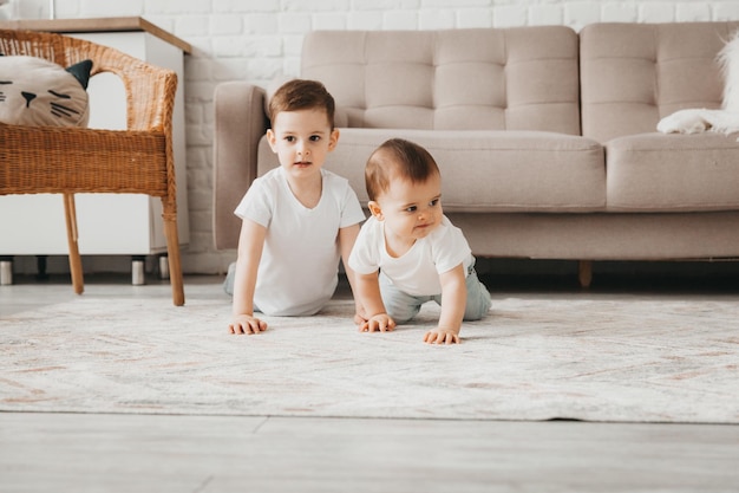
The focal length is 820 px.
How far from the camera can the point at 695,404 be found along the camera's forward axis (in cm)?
104

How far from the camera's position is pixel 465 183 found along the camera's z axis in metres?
2.22

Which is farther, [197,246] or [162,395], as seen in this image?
[197,246]

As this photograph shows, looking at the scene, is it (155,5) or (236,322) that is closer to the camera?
(236,322)

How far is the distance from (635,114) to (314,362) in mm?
1842

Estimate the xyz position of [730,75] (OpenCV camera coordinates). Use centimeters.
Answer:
(117, -56, 265)

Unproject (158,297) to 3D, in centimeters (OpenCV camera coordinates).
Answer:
(-62, 15, 240)

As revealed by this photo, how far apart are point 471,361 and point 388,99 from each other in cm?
165

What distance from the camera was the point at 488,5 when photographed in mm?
3117

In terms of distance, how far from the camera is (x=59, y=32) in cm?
269

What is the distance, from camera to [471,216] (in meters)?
2.30

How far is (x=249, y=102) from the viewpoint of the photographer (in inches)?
88.0

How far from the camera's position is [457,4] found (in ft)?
10.3

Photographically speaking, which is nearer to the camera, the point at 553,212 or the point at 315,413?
the point at 315,413

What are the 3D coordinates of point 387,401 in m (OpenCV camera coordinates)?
(0.02, 0.20, 1.06)

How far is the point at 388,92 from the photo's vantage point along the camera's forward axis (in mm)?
2840

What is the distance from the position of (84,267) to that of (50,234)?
407 millimetres

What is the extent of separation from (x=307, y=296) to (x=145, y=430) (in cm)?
101

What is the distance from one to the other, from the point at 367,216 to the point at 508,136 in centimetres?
45

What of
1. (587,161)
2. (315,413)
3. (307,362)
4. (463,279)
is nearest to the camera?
(315,413)

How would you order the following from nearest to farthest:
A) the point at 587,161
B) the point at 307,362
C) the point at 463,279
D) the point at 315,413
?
the point at 315,413, the point at 307,362, the point at 463,279, the point at 587,161

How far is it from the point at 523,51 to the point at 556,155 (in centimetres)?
77

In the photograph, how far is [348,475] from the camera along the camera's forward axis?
786 mm
